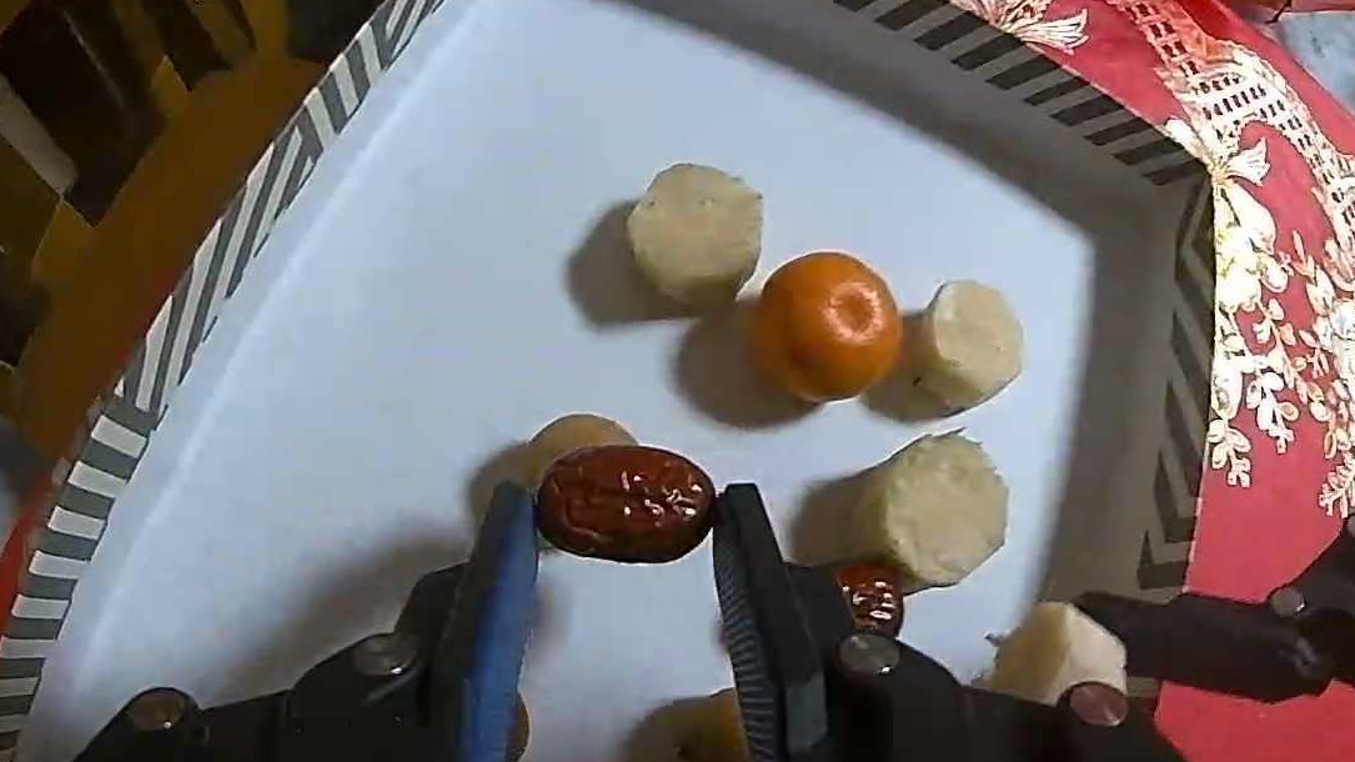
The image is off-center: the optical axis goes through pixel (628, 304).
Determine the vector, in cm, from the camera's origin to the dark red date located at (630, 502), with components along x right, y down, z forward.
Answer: (0.1, 3.0, 11.5)
